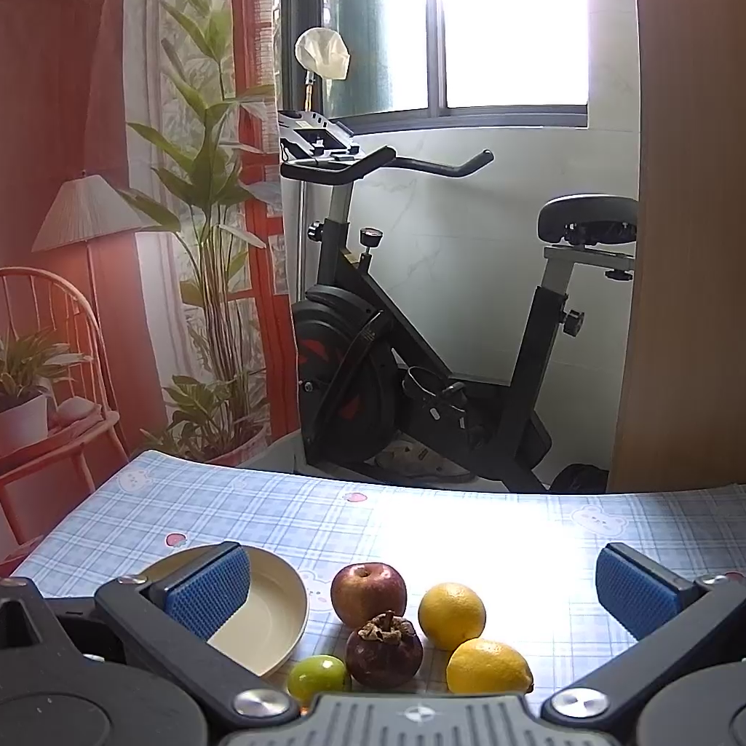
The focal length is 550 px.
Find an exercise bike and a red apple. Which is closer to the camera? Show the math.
Exercise bike: pixel (373, 381), depth ≈ 137.1 cm
Red apple: pixel (364, 592), depth ≈ 43.9 cm
Comparison: 43.9 < 137.1
Answer: red apple
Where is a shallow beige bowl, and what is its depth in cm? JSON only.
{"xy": [263, 631], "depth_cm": 45.6}
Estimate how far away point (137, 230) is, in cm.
93.2
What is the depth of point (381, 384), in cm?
136.1
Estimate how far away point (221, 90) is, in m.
0.976
